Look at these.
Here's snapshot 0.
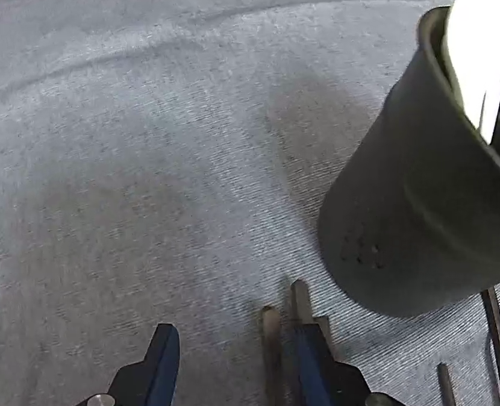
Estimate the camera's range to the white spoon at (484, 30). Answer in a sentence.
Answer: From where the picture was taken, the white spoon at (484, 30) is about 0.086 m away.
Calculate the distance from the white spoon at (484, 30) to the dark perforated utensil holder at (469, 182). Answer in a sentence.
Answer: Between the white spoon at (484, 30) and the dark perforated utensil holder at (469, 182), the distance is 0.051 m.
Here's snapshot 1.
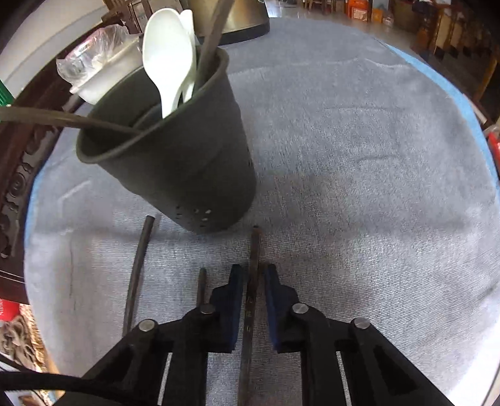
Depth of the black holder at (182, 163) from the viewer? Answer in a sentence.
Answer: From where the picture was taken, the black holder at (182, 163) is about 0.085 m away.
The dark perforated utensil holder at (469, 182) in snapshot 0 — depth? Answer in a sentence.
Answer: From the look of it, the dark perforated utensil holder at (469, 182) in snapshot 0 is 0.079 m from the camera.
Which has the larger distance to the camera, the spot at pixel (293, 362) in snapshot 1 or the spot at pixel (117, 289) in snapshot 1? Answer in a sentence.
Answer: Given the spot at pixel (293, 362) in snapshot 1 and the spot at pixel (117, 289) in snapshot 1, the farther one from the lens is the spot at pixel (117, 289) in snapshot 1.
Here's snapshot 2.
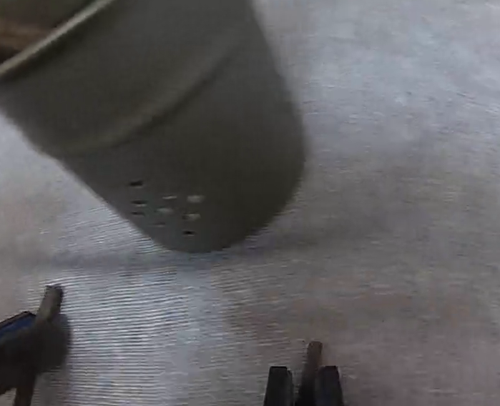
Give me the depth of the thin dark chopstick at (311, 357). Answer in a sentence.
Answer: The distance from the camera to the thin dark chopstick at (311, 357) is 0.119 m.
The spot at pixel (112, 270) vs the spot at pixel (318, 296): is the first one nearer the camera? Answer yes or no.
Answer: No.
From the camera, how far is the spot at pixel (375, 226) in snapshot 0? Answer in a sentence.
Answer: The range from the camera to the spot at pixel (375, 226) in snapshot 0 is 0.118 m.
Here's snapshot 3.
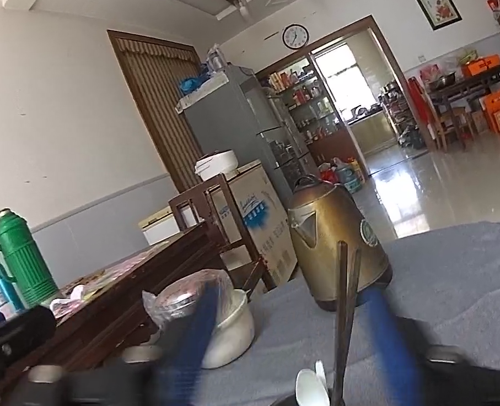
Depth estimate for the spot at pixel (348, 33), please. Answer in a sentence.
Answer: From the look of it, the spot at pixel (348, 33) is 4.006 m from the camera.
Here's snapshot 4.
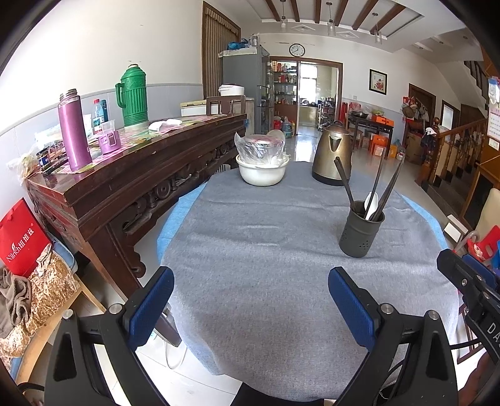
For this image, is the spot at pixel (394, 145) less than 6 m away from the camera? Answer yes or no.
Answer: Yes.
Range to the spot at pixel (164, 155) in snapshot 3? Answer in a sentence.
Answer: Seen from the camera, the spot at pixel (164, 155) in snapshot 3 lies at a depth of 2.751 m.
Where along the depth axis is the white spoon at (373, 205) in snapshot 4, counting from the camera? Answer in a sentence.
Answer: From where the picture was taken, the white spoon at (373, 205) in snapshot 4 is about 0.348 m away.
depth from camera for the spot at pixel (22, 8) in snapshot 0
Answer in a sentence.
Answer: Looking through the camera, the spot at pixel (22, 8) in snapshot 0 is about 0.217 m away.
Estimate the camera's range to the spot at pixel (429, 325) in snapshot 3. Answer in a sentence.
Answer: The spot at pixel (429, 325) in snapshot 3 appears at a camera distance of 0.385 m.
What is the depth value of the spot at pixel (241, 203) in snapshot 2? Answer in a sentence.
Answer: Seen from the camera, the spot at pixel (241, 203) in snapshot 2 lies at a depth of 0.133 m.
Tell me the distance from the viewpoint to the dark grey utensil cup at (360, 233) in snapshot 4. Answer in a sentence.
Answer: The picture puts the dark grey utensil cup at (360, 233) in snapshot 4 at a depth of 0.334 m.
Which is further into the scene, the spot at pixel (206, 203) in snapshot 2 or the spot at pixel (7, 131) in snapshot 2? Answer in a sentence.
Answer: Comparing the spot at pixel (7, 131) in snapshot 2 and the spot at pixel (206, 203) in snapshot 2, the more distant object is the spot at pixel (7, 131) in snapshot 2.
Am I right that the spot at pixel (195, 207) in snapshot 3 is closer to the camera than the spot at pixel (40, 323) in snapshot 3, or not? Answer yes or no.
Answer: No.
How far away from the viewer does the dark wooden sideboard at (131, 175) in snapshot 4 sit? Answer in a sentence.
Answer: Seen from the camera, the dark wooden sideboard at (131, 175) in snapshot 4 lies at a depth of 0.378 m.
